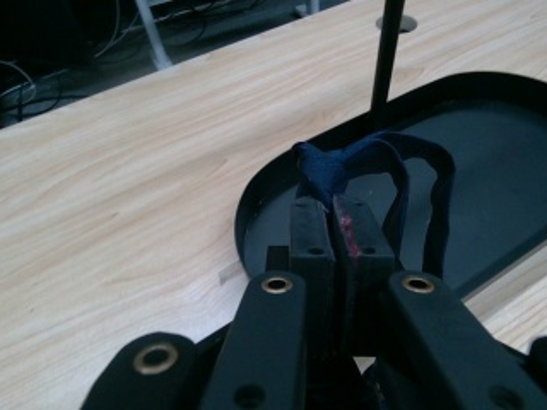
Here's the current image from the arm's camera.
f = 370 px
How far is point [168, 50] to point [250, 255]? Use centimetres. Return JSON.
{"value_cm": 166.1}

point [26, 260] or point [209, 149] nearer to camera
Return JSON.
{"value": "point [26, 260]"}

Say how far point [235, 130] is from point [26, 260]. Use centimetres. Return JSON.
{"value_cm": 19.5}

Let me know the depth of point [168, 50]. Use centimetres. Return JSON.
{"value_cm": 168.1}

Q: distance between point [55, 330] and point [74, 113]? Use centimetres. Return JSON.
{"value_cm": 23.4}

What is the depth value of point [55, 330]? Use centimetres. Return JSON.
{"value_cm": 24.2}

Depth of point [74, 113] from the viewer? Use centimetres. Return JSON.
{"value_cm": 38.5}

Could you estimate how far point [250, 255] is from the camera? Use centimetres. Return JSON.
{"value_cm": 26.0}

